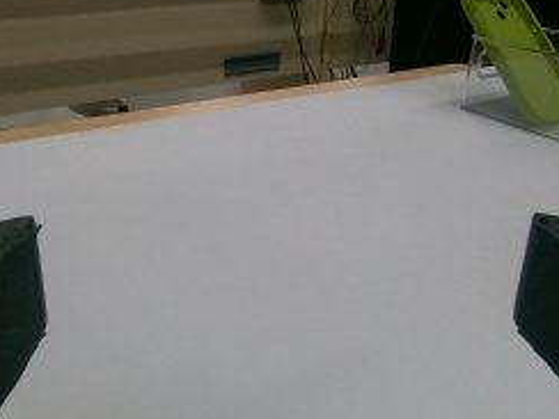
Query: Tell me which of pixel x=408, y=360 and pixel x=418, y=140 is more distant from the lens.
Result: Of the pair pixel x=408, y=360 and pixel x=418, y=140, the one farther out is pixel x=418, y=140.
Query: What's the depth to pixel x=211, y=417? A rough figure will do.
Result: Along the camera's viewing axis, pixel x=211, y=417 is 7 inches out.
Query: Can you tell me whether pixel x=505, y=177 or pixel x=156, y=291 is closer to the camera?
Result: Between pixel x=156, y=291 and pixel x=505, y=177, the nearer to the camera turns out to be pixel x=156, y=291.
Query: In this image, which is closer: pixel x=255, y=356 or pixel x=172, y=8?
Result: Weighing pixel x=255, y=356 against pixel x=172, y=8 for camera distance, the nearer is pixel x=255, y=356.
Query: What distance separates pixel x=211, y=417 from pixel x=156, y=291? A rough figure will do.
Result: Taking depth into account, pixel x=211, y=417 and pixel x=156, y=291 are 3 inches apart.
